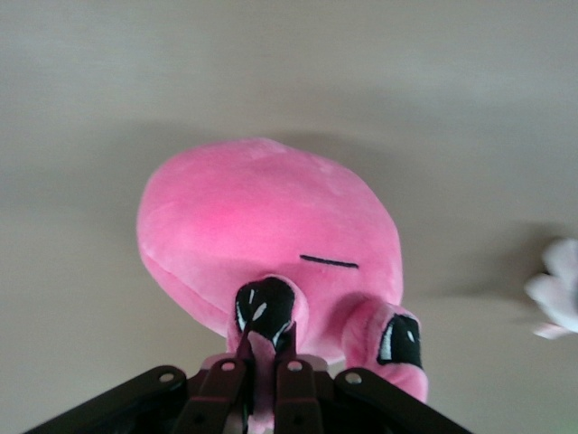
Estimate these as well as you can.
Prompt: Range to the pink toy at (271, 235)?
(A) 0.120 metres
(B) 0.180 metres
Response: B

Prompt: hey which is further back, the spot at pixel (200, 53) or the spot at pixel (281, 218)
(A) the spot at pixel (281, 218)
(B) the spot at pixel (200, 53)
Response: B

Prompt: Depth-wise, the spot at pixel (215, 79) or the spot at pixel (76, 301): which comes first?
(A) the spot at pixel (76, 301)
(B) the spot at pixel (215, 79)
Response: B

